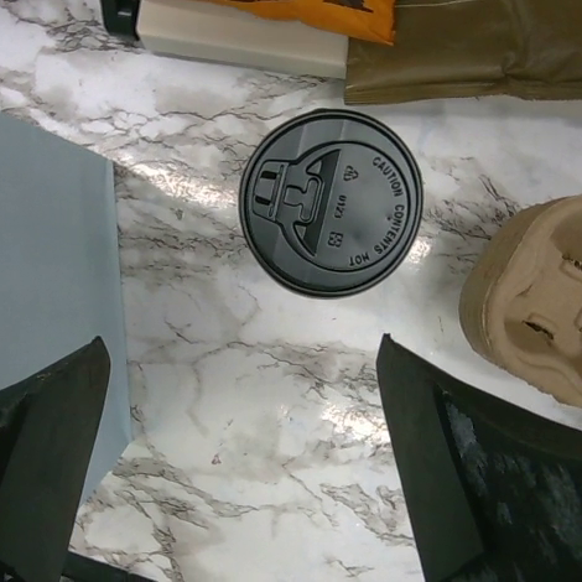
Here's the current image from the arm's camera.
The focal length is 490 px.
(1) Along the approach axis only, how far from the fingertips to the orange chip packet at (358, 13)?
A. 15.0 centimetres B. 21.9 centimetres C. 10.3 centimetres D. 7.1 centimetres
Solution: B
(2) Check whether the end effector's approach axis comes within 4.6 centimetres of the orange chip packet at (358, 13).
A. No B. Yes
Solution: A
